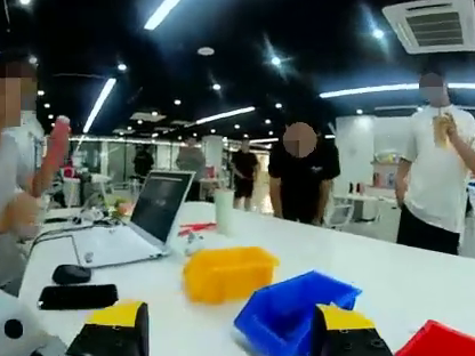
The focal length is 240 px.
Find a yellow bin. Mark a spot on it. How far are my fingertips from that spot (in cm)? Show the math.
Where the fingertips would meet: at (248, 291), depth ≈ 12.8 cm
Yellow bin: at (219, 276), depth ≈ 42.5 cm
Ahead = object depth − fingertip depth = 42.5 − 12.8 = 29.7 cm
Right of the fingertips ≈ -2.7 cm
Down from the fingertips ≈ 9.8 cm
Straight-line distance = √(ahead² + right² + down²) = √(29.7² + (-2.7)² + 9.8²) = 31.4 cm
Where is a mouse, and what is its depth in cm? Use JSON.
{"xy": [67, 274], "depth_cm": 41.5}
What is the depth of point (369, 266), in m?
0.600
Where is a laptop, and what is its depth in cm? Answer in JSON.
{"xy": [138, 240], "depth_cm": 75.0}
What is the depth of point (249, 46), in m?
2.751
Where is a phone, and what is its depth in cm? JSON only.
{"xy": [82, 297], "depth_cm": 36.8}
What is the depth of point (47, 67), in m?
2.788
